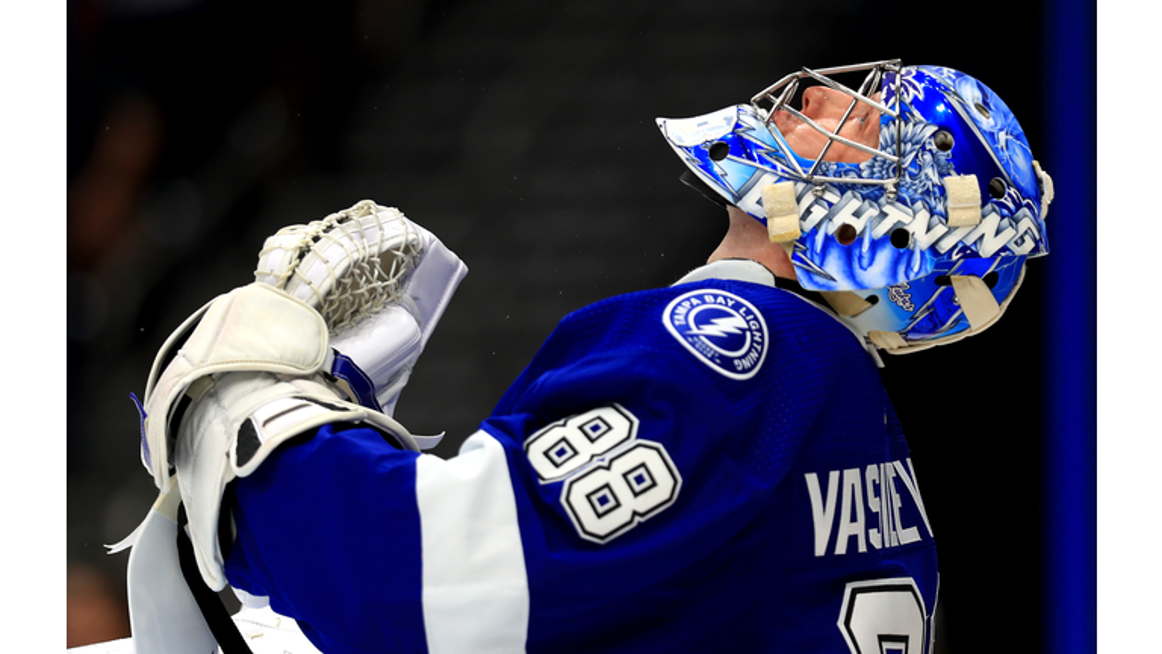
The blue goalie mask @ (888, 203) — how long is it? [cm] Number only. 35.0
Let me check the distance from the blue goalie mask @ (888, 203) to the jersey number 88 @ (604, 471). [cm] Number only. 35.7
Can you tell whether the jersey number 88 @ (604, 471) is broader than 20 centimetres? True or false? False
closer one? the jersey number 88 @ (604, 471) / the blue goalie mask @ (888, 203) jersey number 88
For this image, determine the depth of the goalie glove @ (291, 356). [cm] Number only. 97.2
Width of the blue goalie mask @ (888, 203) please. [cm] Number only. 22.8
